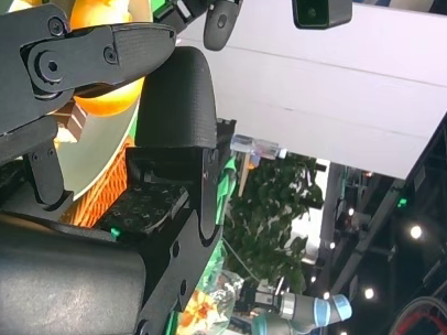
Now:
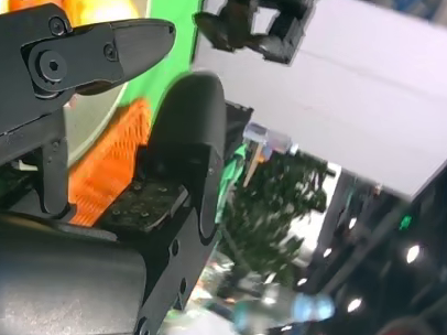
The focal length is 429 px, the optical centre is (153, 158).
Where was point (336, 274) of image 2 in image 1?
[345, 267]
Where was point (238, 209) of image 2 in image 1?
[237, 219]
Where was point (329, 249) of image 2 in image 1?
[333, 243]
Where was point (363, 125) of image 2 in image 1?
[345, 116]
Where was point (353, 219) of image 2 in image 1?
[351, 209]
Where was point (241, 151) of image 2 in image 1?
[231, 164]
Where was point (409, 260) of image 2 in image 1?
[413, 240]
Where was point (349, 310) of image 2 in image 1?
[364, 301]
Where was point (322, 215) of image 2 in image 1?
[320, 210]
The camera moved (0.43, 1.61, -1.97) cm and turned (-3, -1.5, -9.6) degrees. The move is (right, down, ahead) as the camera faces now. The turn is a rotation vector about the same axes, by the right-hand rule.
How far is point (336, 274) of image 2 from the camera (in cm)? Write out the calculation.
In image 1: (345, 267)
Lens distortion: small
With the camera's turn undone = (345, 267) rotated by (3, 1.5, 9.6) degrees = (337, 276)
Shift in y = 276 - 274 = 2 px, too small to triangulate
Depth by eye ≈ 518.9 cm
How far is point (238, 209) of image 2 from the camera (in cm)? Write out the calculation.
In image 1: (237, 219)
Lens distortion: small
With the camera's turn undone = (237, 219) rotated by (3, 1.5, 9.6) degrees = (239, 211)
Shift in y = 211 - 209 = 2 px, too small to triangulate
Depth by eye ≈ 447.6 cm
